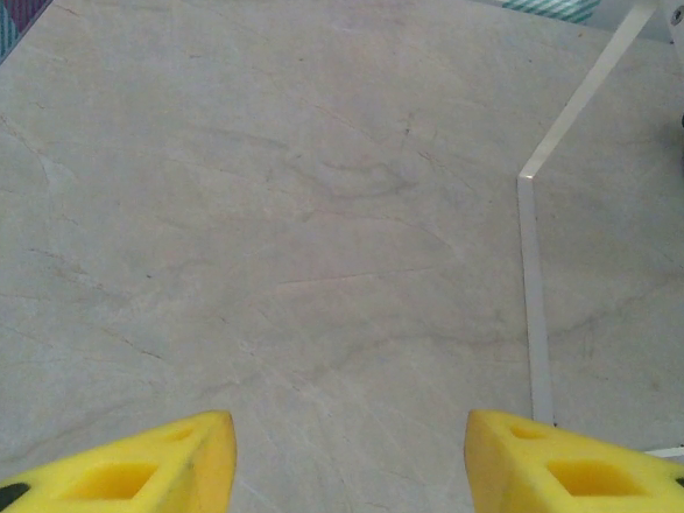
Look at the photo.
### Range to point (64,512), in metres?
0.057 metres

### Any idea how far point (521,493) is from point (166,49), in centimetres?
40.7 centimetres

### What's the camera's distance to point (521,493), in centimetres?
6.5 centimetres

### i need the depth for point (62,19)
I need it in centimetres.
37.9 centimetres

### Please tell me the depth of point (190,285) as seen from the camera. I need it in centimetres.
28.1 centimetres

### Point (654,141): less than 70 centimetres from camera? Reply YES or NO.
YES

